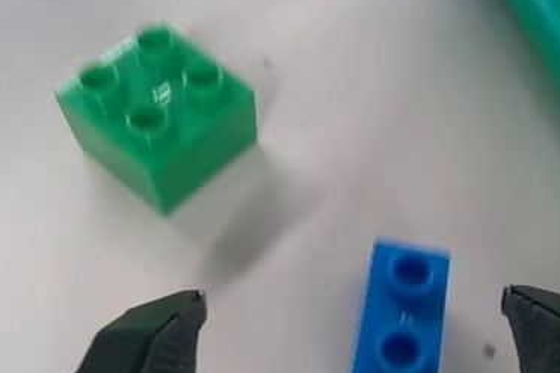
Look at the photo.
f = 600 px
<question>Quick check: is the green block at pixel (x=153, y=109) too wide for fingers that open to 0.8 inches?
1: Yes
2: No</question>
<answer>1</answer>
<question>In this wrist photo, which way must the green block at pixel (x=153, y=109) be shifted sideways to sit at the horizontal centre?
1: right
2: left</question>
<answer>1</answer>
